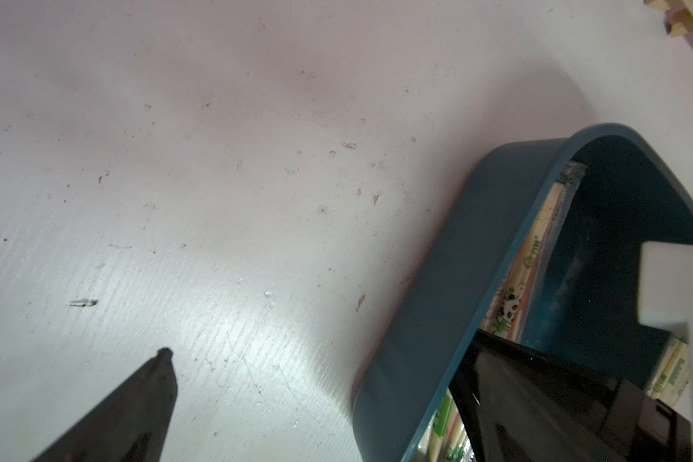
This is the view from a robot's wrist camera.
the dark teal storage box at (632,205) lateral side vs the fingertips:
Right
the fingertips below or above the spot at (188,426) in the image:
Above
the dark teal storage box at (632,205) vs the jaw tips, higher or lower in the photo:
Higher
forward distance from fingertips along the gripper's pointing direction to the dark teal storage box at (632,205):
13.2 cm
